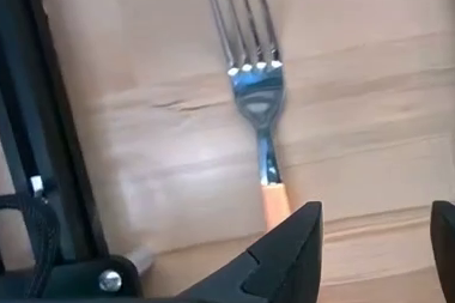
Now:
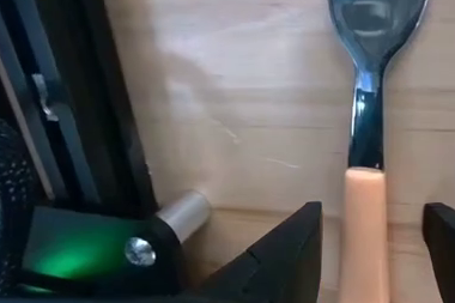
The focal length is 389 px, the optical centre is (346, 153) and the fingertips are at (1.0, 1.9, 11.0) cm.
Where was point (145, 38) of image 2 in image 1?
[104, 147]
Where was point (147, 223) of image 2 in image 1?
[116, 258]
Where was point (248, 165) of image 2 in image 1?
[180, 217]
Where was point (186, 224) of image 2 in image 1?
[139, 265]
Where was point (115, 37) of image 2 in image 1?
[82, 151]
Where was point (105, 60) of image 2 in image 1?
[79, 163]
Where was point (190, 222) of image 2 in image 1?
[141, 264]
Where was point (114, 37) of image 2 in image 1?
[82, 151]
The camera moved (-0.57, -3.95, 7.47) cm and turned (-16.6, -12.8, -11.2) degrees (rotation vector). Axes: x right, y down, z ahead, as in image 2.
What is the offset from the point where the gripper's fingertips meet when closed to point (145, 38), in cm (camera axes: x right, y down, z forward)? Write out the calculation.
Match in image 1: (104, 147)
Lens distortion: small
Corrected for the turn = (104, 147) rotated by (16.6, 12.8, 11.2) degrees = (217, 0)
Disparity in x = 217 - 145 = 72 px
Pixels from centre = 217 - 346 = -129 px
Depth = (focal length · move right - pixels from centre · move ahead) / disparity = (389 · (-0.57) - (-129) · 7.47) / 72 = (-221.73 - (-963.63)) / 72 = 741.9 / 72 = 10.3 cm
Right of the camera = (x - centre x) · depth / focal length = (145 - 346) · 10.3 / 389 = -5.3 cm
Down from the camera = (y - centre y) · depth / focal length = (38 - 153) · 10.3 / 389 = -3.0 cm
Offset = (right, down, depth) - fingertips = (-5.3, -3.0, 10.3) - (1.0, 1.9, 11.0) = (-6.3, -4.9, -0.7) cm
Between the fingers? no
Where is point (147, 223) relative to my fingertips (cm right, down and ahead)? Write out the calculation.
Match in image 1: (116, 258)
Lens distortion: small
Corrected for the turn = (116, 258) rotated by (16.6, 12.8, 11.2) degrees = (221, 106)
Disparity in y = 106 - 223 = -117 px
Pixels from centre = 106 - 153 = -47 px
Depth = (focal length · move down - pixels from centre · move ahead) / disparity = (389 · (-3.95) - (-47) · 7.47) / (-117) = (-1536.55 - (-351.09)) / (-117) = -1185.46 / (-117) = 10.1 cm
Right of the camera = (x - centre x) · depth / focal length = (147 - 346) · 10.1 / 389 = -5.2 cm
Down from the camera = (y - centre y) · depth / focal length = (223 - 153) · 10.1 / 389 = 1.8 cm
Offset = (right, down, depth) - fingertips = (-5.2, 1.8, 10.1) - (1.0, 1.9, 11.0) = (-6.2, -0.1, -0.9) cm
Between the fingers? no
